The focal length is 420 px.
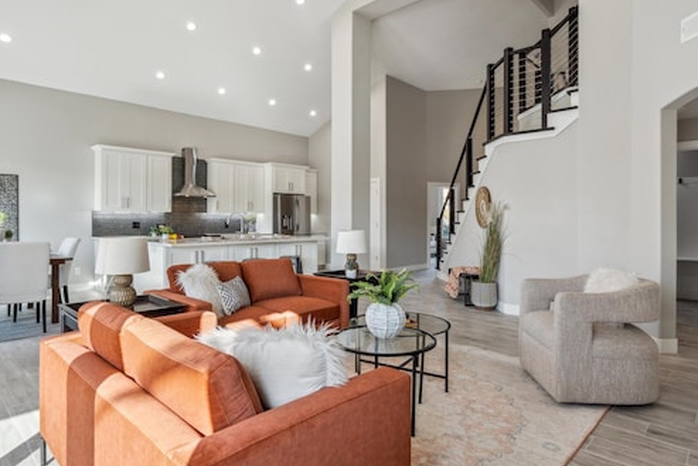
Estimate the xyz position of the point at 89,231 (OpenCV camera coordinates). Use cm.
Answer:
(-446, -3, 714)

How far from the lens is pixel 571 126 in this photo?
4.89 meters

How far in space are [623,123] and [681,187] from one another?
3081 mm

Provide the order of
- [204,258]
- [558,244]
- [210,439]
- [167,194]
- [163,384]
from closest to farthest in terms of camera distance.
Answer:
[210,439] → [163,384] → [558,244] → [204,258] → [167,194]

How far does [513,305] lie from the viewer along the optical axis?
5.53 metres

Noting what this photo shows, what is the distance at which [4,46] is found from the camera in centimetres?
571

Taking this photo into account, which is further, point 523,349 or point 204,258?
point 204,258

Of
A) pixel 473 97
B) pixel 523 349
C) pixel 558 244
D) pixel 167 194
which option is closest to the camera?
pixel 523 349

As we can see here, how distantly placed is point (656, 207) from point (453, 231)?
13.6 feet

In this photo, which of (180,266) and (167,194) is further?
(167,194)

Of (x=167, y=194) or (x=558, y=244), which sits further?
(x=167, y=194)

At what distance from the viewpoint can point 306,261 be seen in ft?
27.4

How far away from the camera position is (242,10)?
20.1ft

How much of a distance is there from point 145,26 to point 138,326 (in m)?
5.95

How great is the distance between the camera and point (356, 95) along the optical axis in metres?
6.29

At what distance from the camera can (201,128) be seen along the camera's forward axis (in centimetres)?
862

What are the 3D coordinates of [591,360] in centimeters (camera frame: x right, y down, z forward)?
(160, 84, 282)

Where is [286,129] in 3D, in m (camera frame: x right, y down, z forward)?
(-1.50, -2.47, 10.00)

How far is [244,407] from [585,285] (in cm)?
323

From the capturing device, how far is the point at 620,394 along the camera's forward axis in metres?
2.80

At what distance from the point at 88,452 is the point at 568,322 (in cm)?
275

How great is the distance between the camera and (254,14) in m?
6.25

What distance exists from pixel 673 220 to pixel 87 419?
15.1 feet
